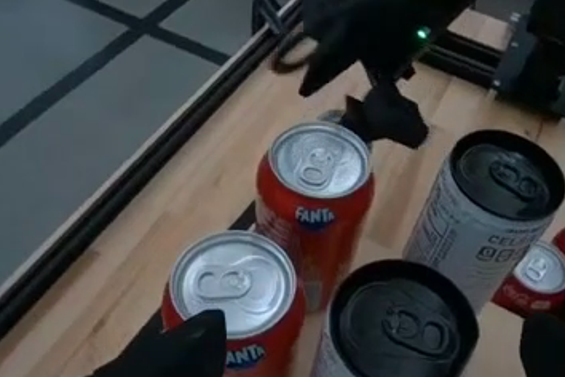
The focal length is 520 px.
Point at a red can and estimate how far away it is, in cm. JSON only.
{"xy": [316, 184], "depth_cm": 26.1}
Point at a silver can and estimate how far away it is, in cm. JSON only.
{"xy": [398, 344], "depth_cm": 18.1}
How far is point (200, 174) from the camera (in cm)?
59.5
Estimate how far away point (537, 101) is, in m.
0.72
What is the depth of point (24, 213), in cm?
147.8
